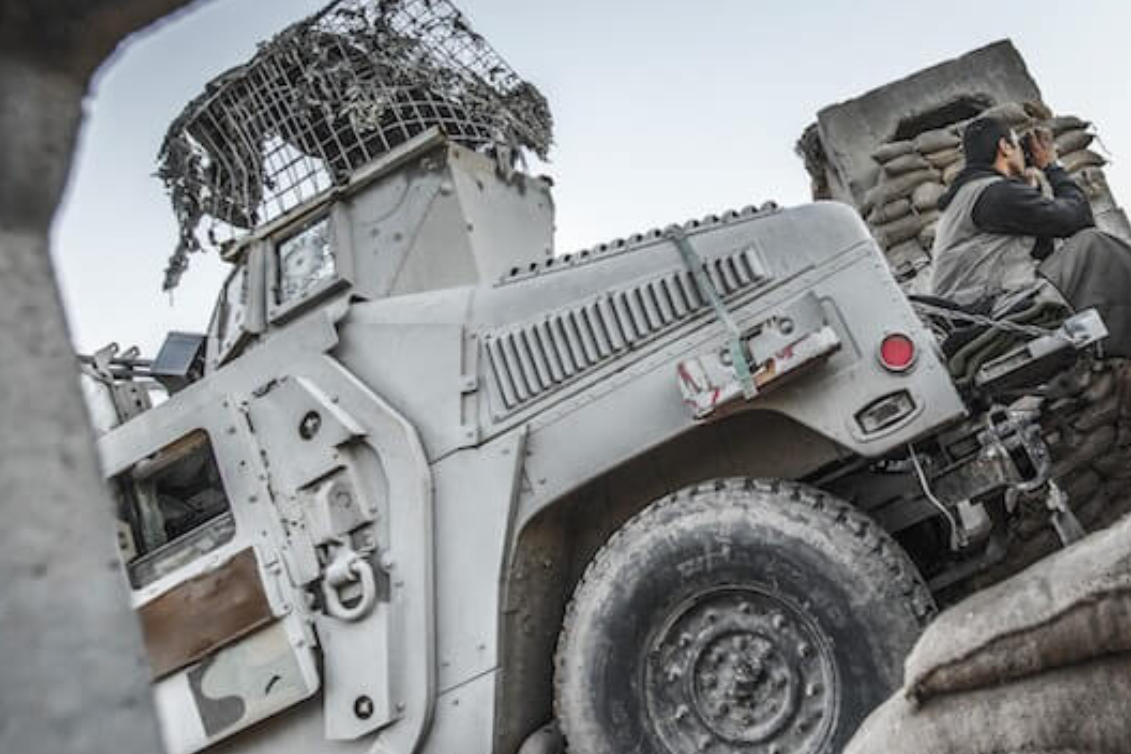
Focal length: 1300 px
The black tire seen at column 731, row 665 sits 2.7 m from the camera.
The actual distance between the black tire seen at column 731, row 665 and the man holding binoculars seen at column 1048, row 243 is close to 1.8 m.
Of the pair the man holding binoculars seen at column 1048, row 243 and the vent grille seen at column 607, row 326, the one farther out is the man holding binoculars.
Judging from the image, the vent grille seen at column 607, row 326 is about 0.7 m long.
